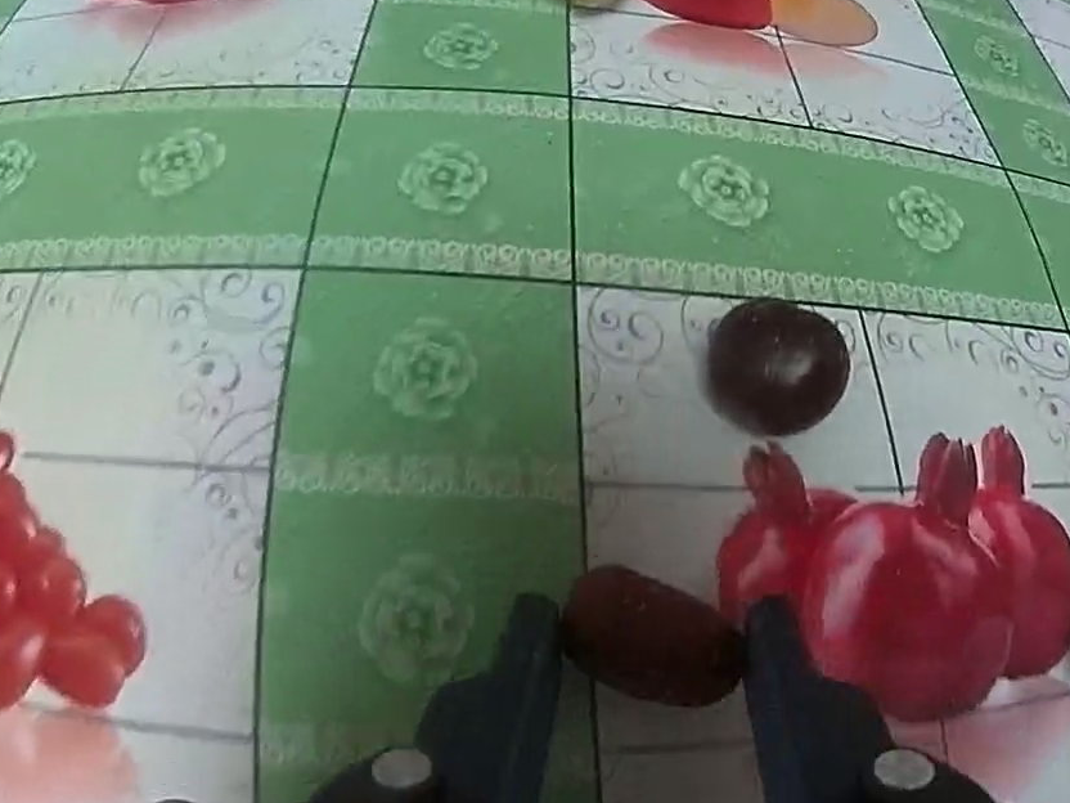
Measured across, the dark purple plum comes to 1.1 in.
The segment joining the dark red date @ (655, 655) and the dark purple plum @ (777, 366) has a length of 2.3 in.
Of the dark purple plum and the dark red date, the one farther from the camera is the dark purple plum.
